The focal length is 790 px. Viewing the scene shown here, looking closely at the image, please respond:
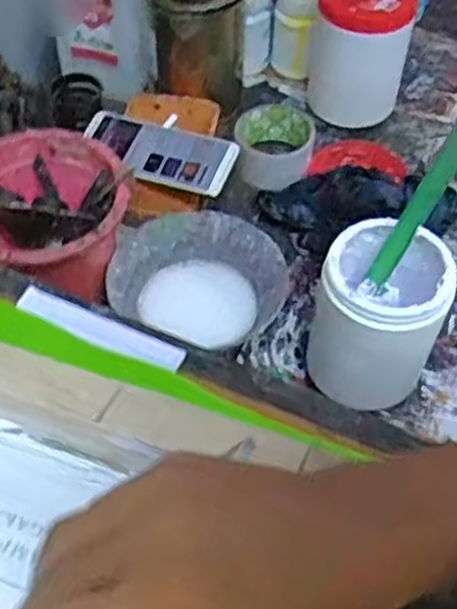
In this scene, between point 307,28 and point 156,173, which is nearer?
point 156,173

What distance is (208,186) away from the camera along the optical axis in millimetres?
773

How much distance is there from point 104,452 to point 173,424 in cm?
5.6

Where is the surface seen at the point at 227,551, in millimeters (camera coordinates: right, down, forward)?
(0, 78, 244)

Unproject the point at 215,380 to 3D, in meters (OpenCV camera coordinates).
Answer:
(-0.009, 0.052, 0.532)

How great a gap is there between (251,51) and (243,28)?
0.040 m

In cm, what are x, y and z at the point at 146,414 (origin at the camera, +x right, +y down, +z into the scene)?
(-4.2, 5.7, 40.2)

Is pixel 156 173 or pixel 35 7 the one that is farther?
pixel 35 7

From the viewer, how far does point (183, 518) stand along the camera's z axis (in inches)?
9.84

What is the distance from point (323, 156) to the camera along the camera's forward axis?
2.836ft

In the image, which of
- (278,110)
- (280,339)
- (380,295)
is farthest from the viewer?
(278,110)

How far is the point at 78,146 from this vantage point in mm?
715

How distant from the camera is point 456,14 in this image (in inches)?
41.30

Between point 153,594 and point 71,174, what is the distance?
0.557 meters

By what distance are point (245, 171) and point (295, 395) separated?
0.369 metres

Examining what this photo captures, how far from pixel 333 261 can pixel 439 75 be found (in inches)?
18.73

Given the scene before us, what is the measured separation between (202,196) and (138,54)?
0.215 m

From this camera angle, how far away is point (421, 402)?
697 mm

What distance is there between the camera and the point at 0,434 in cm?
44.8

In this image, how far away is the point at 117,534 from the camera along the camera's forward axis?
0.870ft

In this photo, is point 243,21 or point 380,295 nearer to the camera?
point 380,295

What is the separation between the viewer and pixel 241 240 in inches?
29.33

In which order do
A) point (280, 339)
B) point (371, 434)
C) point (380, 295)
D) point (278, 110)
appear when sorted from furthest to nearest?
1. point (278, 110)
2. point (280, 339)
3. point (380, 295)
4. point (371, 434)
